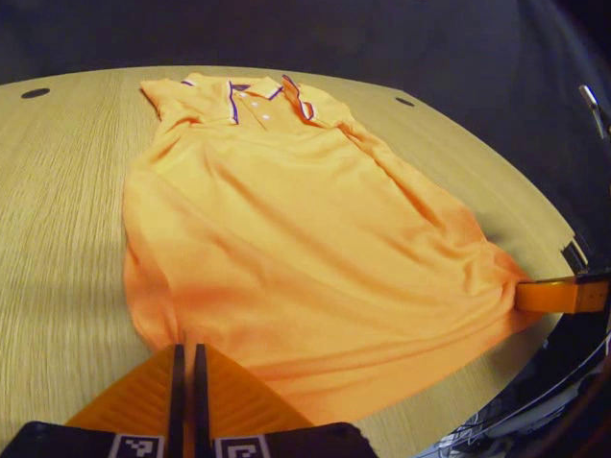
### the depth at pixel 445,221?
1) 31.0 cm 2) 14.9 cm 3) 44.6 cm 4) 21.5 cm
1) 31.0 cm

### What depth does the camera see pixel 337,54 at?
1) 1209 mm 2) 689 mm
2) 689 mm

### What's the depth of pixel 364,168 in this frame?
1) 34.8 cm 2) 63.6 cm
1) 34.8 cm

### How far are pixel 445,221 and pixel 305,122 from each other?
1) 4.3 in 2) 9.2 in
2) 9.2 in

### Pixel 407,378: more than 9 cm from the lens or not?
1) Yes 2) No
1) Yes

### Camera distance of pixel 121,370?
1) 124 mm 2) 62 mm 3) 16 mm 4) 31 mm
1) 124 mm

